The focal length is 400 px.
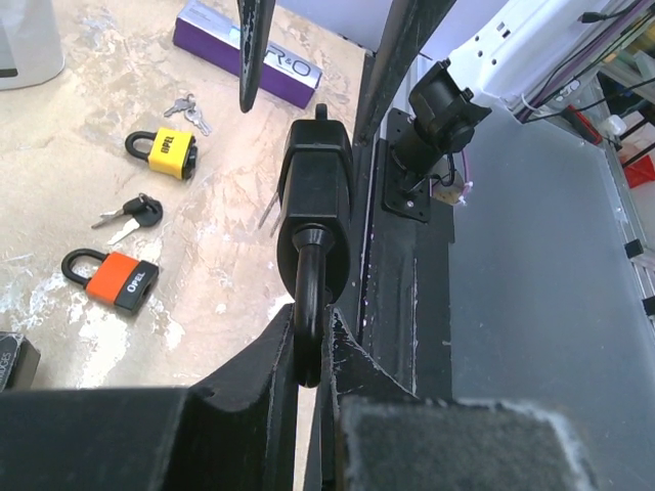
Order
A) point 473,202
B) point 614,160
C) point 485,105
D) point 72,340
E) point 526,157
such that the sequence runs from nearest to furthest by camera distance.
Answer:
point 72,340 → point 485,105 → point 473,202 → point 526,157 → point 614,160

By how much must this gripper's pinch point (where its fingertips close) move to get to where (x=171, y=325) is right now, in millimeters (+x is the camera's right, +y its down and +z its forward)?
(-136, 44, 203)

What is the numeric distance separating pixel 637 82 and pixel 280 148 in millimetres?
1137

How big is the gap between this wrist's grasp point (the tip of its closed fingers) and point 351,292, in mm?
301

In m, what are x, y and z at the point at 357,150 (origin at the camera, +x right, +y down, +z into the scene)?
(0.033, -0.137, 0.560)

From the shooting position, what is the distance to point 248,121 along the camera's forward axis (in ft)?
1.640

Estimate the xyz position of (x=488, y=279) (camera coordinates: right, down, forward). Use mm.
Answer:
(208, 42, 534)

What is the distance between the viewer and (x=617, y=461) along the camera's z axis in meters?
0.480

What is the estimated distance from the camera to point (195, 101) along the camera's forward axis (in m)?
0.478

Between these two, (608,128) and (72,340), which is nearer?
(72,340)

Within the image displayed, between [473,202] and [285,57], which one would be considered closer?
[285,57]

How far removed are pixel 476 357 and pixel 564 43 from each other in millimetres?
584

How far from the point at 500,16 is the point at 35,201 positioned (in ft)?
1.575

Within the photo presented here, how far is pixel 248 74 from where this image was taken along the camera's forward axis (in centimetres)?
16.3

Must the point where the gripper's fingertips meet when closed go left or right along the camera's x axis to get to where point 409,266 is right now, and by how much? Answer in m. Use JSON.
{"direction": "right", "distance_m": 0.101}

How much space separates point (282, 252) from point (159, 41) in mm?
499

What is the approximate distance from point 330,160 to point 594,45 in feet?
2.466

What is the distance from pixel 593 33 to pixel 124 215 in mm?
758

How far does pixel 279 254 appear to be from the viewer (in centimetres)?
13.0

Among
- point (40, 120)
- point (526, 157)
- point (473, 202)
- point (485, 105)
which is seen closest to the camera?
point (40, 120)

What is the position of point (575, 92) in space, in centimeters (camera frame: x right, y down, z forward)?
(48.0, -31.0, 78.4)

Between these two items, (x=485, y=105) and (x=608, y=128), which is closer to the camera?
(x=485, y=105)

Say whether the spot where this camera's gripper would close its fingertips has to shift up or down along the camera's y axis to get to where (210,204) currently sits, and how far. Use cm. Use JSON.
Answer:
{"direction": "up", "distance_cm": 7.2}

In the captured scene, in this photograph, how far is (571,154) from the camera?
805 mm

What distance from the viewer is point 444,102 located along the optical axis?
0.453 meters

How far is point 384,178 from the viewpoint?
0.543 m

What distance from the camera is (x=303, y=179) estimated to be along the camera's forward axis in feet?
0.426
